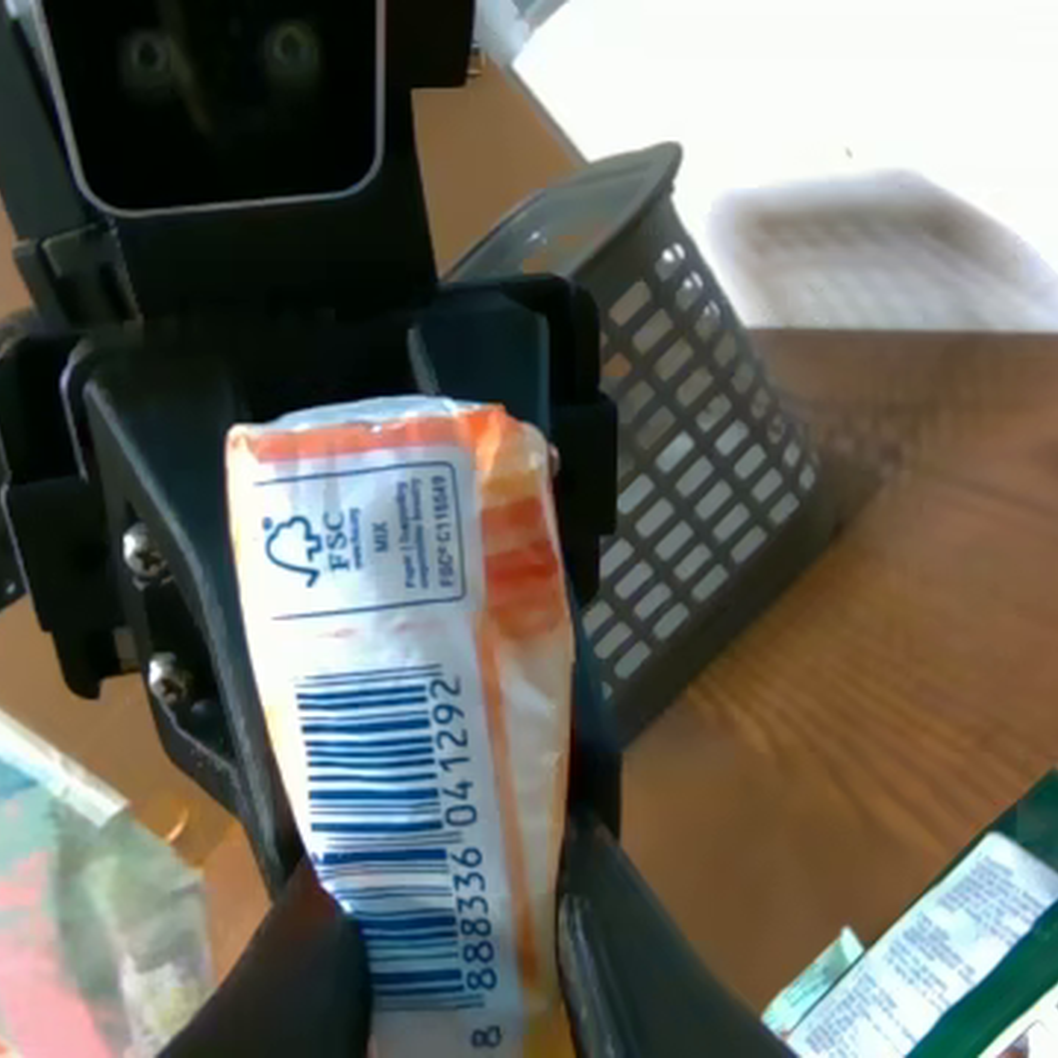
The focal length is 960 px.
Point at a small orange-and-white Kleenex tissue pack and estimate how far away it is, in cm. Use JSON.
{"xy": [404, 589], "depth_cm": 7.1}
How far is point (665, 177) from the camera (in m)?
0.54
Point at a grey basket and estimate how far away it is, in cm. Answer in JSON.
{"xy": [730, 518], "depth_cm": 61.6}
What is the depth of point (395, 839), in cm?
7.4
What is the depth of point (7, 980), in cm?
100.6
